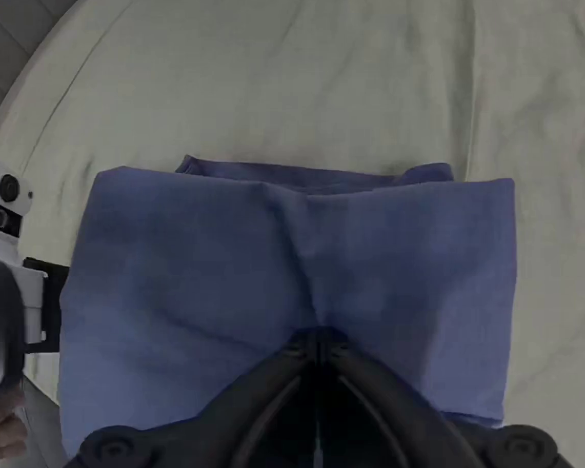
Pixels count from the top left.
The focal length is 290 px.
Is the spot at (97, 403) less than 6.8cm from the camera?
No.
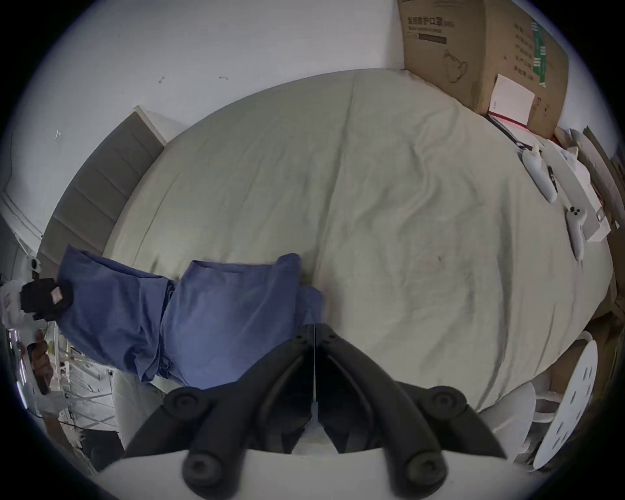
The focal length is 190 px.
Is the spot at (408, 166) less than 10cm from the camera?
No.
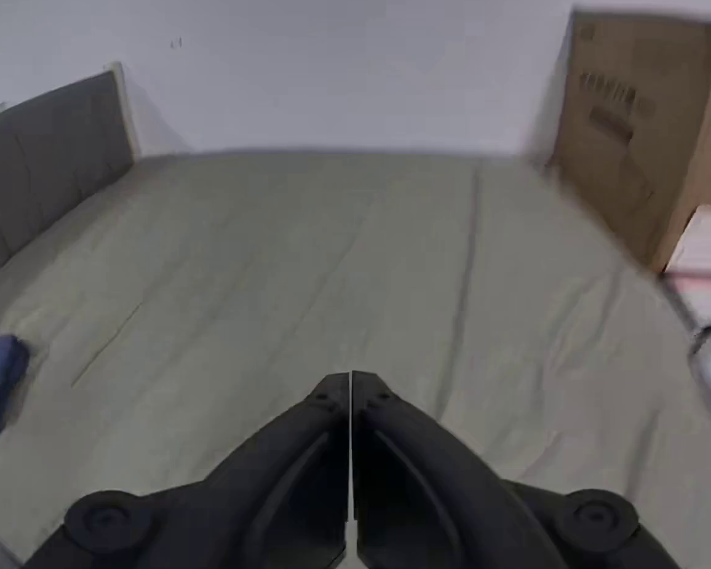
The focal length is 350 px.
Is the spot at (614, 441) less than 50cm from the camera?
Yes.
